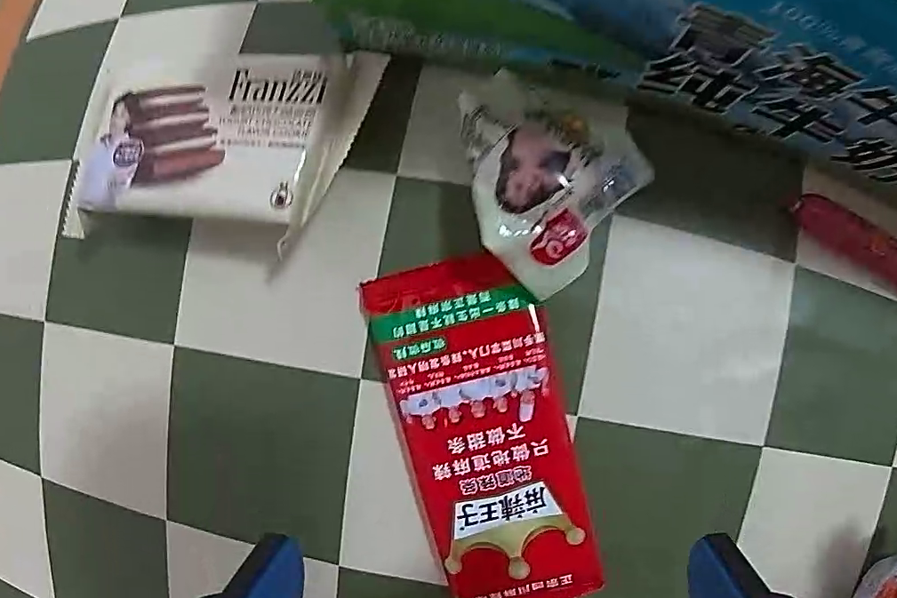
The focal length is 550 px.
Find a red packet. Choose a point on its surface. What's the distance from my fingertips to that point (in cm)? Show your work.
Where the fingertips would meet: pixel (490, 524), depth ≈ 13.1 cm
Red packet: pixel (456, 330), depth ≈ 18.2 cm
Ahead = object depth - fingertip depth = 18.2 - 13.1 = 5.1 cm
Right of the fingertips ≈ -1.2 cm
Down from the fingertips ≈ -5.2 cm
Straight-line distance = √(ahead² + right² + down²) = √(5.1² + (-1.2)² + (-5.2)²) = 7.4 cm
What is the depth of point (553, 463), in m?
0.188
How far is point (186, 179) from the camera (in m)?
0.162
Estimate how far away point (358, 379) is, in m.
0.184
